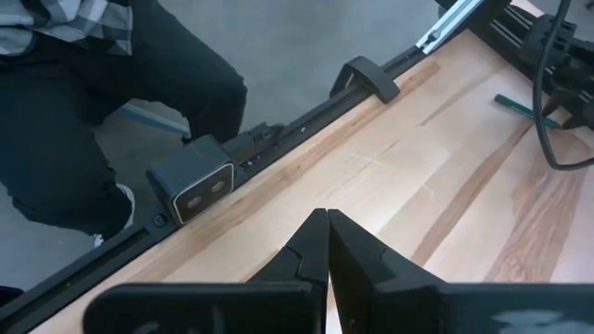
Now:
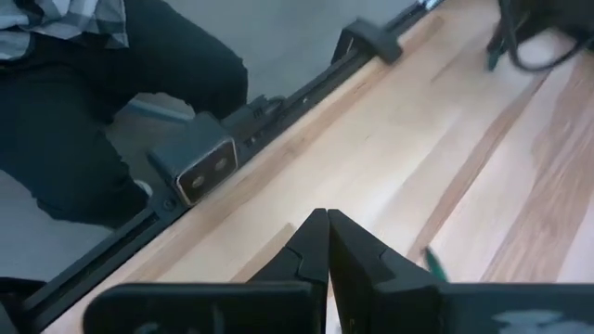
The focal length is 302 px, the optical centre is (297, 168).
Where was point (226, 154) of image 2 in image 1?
[224, 177]
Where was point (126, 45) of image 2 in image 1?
[129, 53]
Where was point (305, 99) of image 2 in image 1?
[304, 128]
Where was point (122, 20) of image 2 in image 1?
[129, 29]
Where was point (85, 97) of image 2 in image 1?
[80, 99]
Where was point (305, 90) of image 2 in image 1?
[304, 119]
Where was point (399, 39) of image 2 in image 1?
[396, 80]
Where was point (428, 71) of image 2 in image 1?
[421, 113]
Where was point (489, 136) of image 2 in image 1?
[474, 180]
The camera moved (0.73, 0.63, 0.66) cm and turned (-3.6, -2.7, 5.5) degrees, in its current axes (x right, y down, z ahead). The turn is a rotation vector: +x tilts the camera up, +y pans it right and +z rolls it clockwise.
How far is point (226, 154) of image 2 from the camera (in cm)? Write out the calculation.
In image 1: (224, 177)
Lens distortion: small
Corrected for the turn = (224, 177) rotated by (3.6, 2.7, -5.5) degrees = (239, 164)
Parallax in x = 239 − 226 = 13 px
Pixels from centre = 239 − 297 = -58 px
Depth = (focal length × move right − pixels from centre × move ahead) / parallax = (302 × 0.73 − (-58) × 0.66) / 13 = (220.46 − (-38.28)) / 13 = 258.74 / 13 = 19.9 cm
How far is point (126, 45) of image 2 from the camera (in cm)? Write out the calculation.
In image 1: (129, 53)
Lens distortion: small
Corrected for the turn = (129, 53) rotated by (3.6, 2.7, -5.5) degrees = (132, 50)
Parallax in x = 132 − 126 = 6 px, too small to triangulate
Depth by eye ≈ 56.7 cm
